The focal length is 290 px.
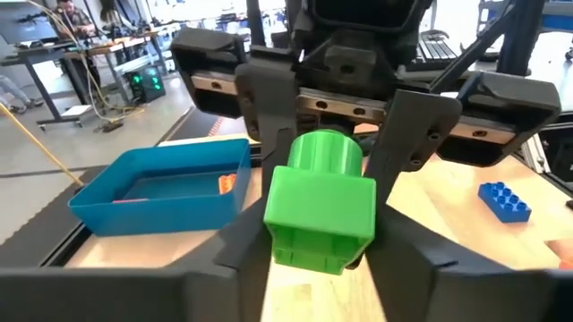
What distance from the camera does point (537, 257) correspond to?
0.327m

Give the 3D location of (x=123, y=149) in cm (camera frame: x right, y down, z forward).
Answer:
(-168.7, -14.4, 293.3)

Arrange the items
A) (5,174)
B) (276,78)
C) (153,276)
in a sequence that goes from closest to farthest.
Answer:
(153,276), (276,78), (5,174)

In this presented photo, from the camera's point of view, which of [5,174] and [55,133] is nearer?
[5,174]

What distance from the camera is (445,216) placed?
0.401 m

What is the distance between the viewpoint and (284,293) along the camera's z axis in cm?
32.5

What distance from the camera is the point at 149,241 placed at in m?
0.426

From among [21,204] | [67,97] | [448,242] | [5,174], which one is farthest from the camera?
[67,97]

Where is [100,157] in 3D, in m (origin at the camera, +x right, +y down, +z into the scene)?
(-1.847, -0.059, 2.823)

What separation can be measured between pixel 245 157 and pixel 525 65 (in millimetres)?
499

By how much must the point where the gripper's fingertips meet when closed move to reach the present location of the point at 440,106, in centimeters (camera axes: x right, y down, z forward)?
(5.5, -4.4, 1.5)

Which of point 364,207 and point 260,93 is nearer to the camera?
point 364,207

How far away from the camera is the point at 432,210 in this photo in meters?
0.413

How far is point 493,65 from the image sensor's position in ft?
2.400

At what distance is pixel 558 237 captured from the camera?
0.346 meters

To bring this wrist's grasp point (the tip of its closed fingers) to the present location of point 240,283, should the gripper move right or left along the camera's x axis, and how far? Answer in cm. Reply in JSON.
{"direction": "left", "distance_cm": 2.1}

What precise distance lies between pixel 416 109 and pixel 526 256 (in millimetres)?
325

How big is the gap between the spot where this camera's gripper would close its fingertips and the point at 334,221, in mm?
29

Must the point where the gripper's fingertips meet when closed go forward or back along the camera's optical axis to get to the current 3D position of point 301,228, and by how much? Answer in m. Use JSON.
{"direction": "back", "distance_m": 0.028}

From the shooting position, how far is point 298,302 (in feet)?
1.028

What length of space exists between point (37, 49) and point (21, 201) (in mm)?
2188

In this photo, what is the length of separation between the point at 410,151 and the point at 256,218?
3.24 inches

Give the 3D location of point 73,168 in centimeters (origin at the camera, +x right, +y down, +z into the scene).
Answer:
(-201.5, 4.4, 269.0)

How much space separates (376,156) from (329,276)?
0.247 metres

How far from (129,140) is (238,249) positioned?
352.4 cm

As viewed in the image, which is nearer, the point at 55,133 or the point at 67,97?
the point at 55,133

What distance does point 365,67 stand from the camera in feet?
0.448
